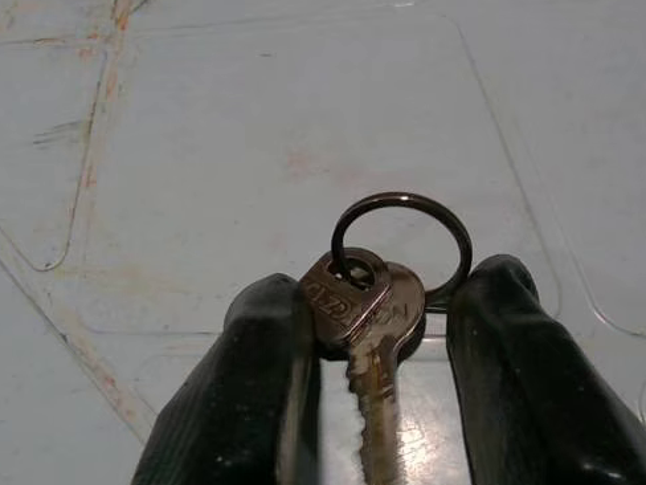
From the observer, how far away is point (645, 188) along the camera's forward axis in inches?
4.59

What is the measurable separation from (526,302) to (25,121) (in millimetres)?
148

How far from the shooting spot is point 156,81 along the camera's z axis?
0.161 metres

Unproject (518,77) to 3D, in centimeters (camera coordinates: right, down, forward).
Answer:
(5.2, -4.4, 14.2)

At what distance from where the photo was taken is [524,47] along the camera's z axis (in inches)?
5.86

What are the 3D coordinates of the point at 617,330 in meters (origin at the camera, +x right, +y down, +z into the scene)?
(0.055, 0.016, 0.098)

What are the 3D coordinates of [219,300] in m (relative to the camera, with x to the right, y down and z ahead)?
(-0.022, 0.012, 0.112)

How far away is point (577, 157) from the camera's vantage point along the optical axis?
0.124 meters

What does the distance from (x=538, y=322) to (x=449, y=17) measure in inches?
4.37

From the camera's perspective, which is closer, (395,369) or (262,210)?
(395,369)

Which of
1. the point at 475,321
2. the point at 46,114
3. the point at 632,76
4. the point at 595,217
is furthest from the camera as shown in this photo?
the point at 46,114

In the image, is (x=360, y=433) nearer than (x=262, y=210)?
Yes

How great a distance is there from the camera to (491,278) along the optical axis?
100 mm

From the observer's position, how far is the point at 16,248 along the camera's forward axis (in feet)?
0.426

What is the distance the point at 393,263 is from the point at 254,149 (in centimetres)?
4.8

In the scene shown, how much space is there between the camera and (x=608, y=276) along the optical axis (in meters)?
0.105

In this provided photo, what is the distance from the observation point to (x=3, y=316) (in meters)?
0.118

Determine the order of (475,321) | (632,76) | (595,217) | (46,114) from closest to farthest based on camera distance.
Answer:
(475,321)
(595,217)
(632,76)
(46,114)

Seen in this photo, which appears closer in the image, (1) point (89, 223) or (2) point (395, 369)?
(2) point (395, 369)

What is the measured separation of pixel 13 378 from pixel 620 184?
136mm

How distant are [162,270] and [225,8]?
102 mm

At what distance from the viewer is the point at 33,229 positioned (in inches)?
5.23

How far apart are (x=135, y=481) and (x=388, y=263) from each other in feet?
0.228
